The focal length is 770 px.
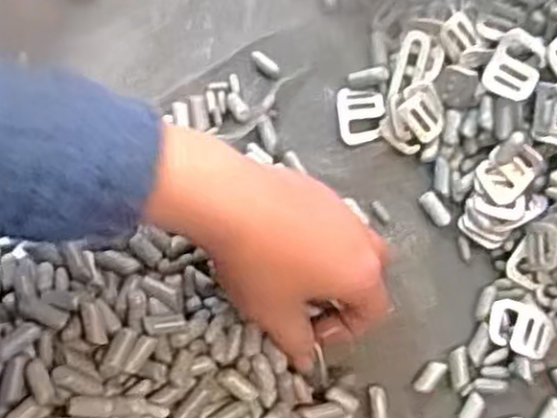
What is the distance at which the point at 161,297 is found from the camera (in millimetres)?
372

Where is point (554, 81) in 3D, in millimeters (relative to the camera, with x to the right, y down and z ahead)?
(141, -66, 393)

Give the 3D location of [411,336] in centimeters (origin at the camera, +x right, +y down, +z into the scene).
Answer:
(7.2, 6.9, 41.6)

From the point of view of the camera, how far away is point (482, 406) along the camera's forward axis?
0.404 m

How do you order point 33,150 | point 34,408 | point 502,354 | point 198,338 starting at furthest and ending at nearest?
1. point 502,354
2. point 198,338
3. point 34,408
4. point 33,150

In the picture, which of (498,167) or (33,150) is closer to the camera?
(33,150)

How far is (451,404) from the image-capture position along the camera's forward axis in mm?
412

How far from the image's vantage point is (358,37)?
1.450ft

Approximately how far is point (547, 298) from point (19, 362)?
270 mm

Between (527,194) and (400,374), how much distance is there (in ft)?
0.390

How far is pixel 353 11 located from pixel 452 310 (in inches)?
7.09

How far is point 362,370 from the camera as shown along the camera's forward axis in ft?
1.360

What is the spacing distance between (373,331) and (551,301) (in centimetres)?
9.7

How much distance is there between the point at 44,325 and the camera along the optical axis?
351 mm

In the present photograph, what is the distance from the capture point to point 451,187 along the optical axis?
0.424 m

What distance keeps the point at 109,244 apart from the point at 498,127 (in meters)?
0.212

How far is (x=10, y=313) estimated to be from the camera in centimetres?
36.2

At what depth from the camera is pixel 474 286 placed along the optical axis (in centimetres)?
42.1

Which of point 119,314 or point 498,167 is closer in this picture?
point 119,314

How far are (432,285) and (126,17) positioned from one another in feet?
0.764

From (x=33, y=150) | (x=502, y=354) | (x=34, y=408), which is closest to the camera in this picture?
(x=33, y=150)

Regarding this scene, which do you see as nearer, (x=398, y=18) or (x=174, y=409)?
(x=174, y=409)

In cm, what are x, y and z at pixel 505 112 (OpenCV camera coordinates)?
(12.0, -5.1, 40.7)
